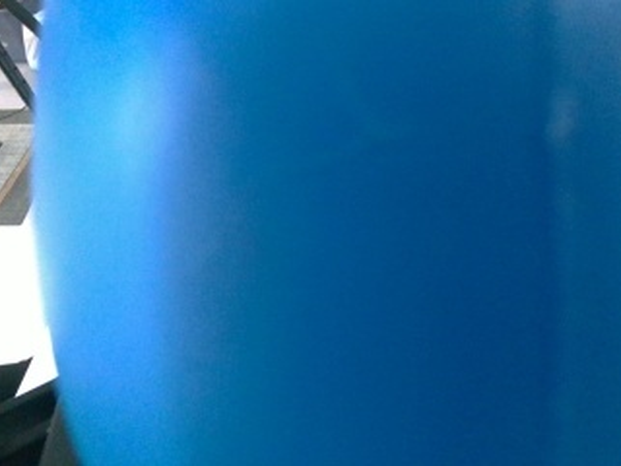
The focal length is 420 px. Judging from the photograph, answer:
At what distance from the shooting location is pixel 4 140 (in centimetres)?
169.3

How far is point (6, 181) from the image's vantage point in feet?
4.994

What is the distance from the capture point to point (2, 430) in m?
0.063

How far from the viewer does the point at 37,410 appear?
0.218 ft
